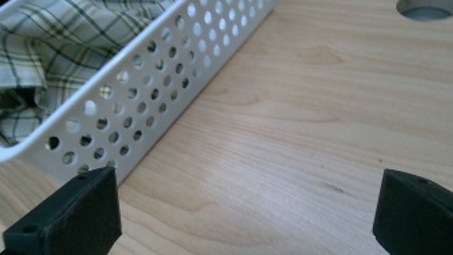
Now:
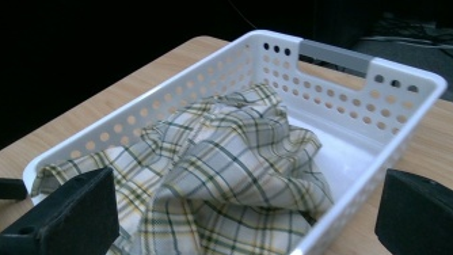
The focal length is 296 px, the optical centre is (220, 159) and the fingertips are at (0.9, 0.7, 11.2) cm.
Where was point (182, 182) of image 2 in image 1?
[8, 18]
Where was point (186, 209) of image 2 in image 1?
[30, 51]
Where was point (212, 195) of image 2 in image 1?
[42, 28]
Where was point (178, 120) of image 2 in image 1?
out of view
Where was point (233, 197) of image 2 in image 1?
[65, 29]
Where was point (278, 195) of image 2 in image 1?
[112, 26]
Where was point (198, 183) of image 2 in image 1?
[23, 17]
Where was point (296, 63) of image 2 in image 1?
out of view
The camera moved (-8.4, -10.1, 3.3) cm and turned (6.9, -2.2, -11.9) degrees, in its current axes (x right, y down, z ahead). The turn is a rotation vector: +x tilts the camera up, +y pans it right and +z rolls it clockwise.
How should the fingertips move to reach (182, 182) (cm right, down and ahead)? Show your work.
Match in image 1: (8, 18)
Lens distortion: small
Corrected for the turn = (8, 18) rotated by (-6.9, 2.2, 11.9) degrees = (63, 26)
Disparity in y = 26 - 182 = -156 px
Pixels from centre = 26 - 159 = -133 px
Depth = (focal length × move down - pixels from centre × move ahead) / disparity = (296 × (-10.1) - (-133) × 3.3) / (-156) = (-2989.6 - (-438.9)) / (-156) = -2550.7 / (-156) = 16.4 cm
Right of the camera = (x - centre x) × depth / focal length = (182 - 220) × 16.4 / 296 = -2.1 cm
Down from the camera = (y - centre y) × depth / focal length = (182 - 159) × 16.4 / 296 = 1.3 cm
Offset = (right, down, depth) - fingertips = (-2.1, 1.3, 16.4) - (0.9, 0.7, 11.2) = (-3.0, 0.6, 5.2) cm
Between the fingers? no
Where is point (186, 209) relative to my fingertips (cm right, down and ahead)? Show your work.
Match in image 1: (30, 51)
Lens distortion: small
Corrected for the turn = (30, 51) rotated by (-6.9, 2.2, 11.9) degrees = (74, 59)
Disparity in y = 59 - 209 = -150 px
Pixels from centre = 59 - 159 = -100 px
Depth = (focal length × move down - pixels from centre × move ahead) / disparity = (296 × (-10.1) - (-100) × 3.3) / (-150) = (-2989.6 - (-330)) / (-150) = -2659.6 / (-150) = 17.7 cm
Right of the camera = (x - centre x) × depth / focal length = (186 - 220) × 17.7 / 296 = -2.0 cm
Down from the camera = (y - centre y) × depth / focal length = (209 - 159) × 17.7 / 296 = 3.0 cm
Offset = (right, down, depth) - fingertips = (-2.0, 3.0, 17.7) - (0.9, 0.7, 11.2) = (-2.9, 2.3, 6.5) cm
Between the fingers? no
